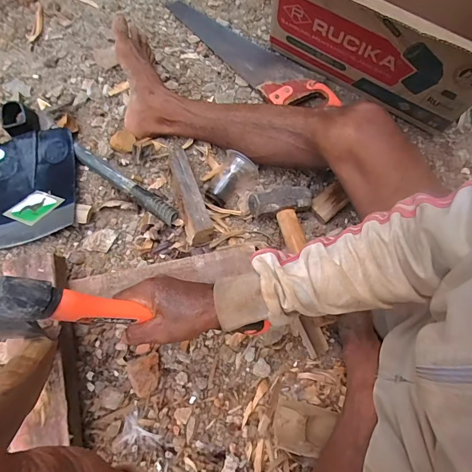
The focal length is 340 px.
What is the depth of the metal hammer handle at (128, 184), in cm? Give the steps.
Edge pixels: (73, 147), (176, 220)
Real size ≈ 22.9 cm
Apparent size = √((176 - 73)² + (220 - 147)²) = 126 px
Depth = focal length × real size / apparent size = 340 × 22.9 / 126 = 61.8 cm
